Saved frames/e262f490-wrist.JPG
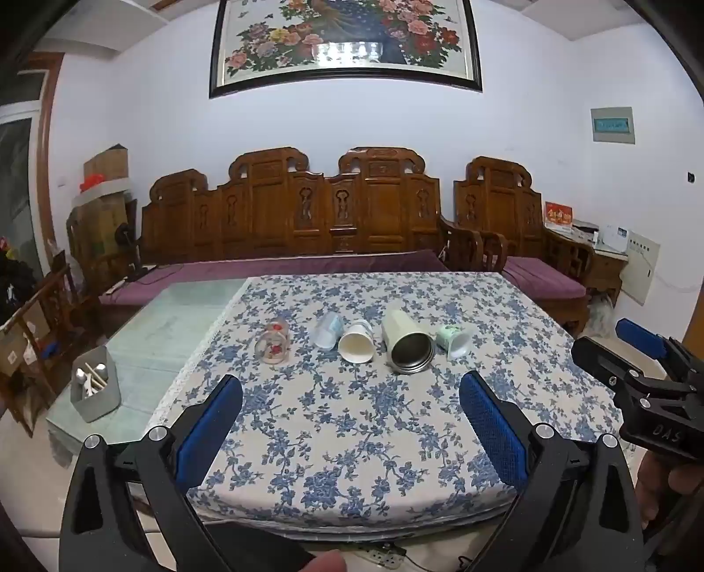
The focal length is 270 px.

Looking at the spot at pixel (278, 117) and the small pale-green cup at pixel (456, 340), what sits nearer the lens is the small pale-green cup at pixel (456, 340).
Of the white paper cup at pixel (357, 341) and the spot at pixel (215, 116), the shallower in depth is the white paper cup at pixel (357, 341).
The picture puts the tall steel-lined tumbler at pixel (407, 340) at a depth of 51.9 cm.
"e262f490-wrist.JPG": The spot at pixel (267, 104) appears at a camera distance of 132.6 cm.
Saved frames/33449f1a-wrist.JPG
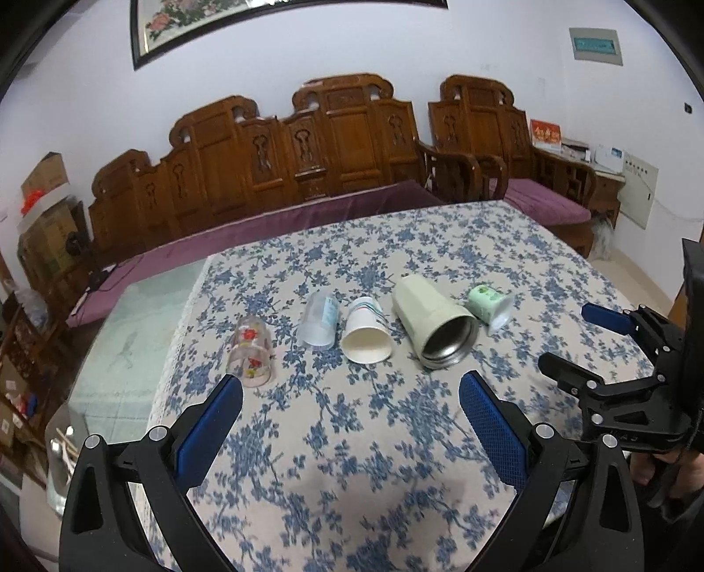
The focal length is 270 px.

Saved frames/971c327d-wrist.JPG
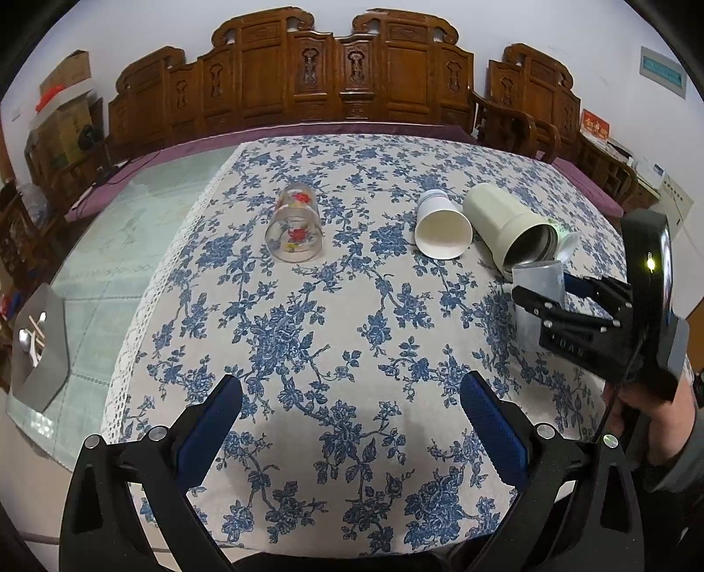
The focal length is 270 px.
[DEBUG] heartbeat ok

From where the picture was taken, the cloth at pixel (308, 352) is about 24.4 cm away.
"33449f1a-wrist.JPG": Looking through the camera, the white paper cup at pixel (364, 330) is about 35.5 cm away.
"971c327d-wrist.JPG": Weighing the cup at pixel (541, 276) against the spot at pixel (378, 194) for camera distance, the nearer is the cup at pixel (541, 276).
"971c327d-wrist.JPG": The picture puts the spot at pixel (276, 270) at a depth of 30.9 cm.
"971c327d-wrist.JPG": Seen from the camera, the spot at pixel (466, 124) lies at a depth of 109.2 cm.
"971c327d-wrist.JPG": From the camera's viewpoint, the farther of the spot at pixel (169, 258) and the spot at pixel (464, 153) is the spot at pixel (464, 153).
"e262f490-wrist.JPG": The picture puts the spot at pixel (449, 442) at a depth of 35.6 cm.
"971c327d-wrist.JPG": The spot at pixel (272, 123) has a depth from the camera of 109.2 cm.
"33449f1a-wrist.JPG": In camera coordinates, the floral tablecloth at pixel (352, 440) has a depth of 29.8 cm.
